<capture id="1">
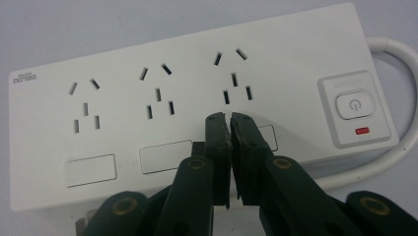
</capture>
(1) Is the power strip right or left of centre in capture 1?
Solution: left
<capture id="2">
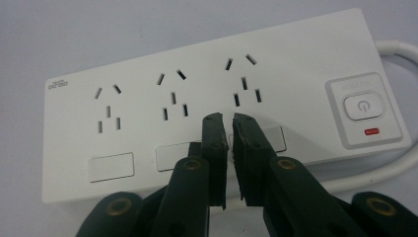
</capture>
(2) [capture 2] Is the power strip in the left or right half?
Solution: right
